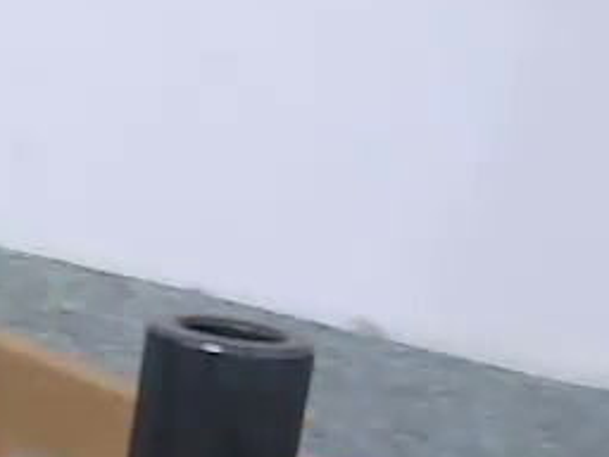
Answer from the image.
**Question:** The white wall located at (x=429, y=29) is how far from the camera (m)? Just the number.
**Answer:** 0.371

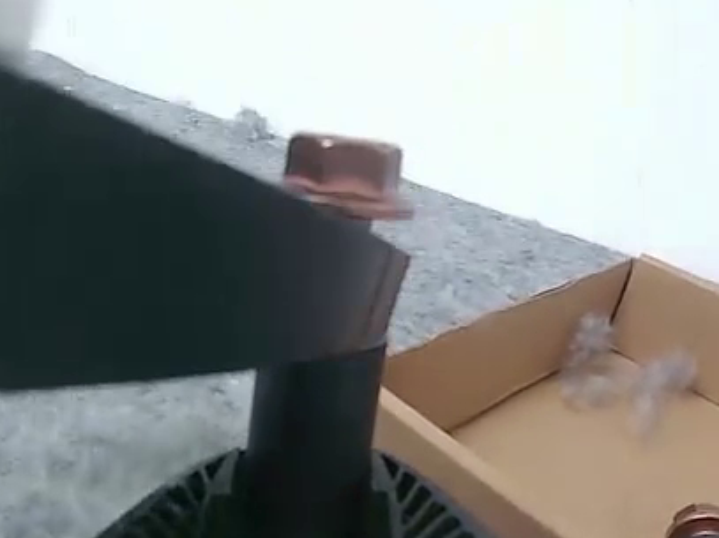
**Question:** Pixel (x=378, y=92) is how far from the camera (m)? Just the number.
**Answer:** 0.483

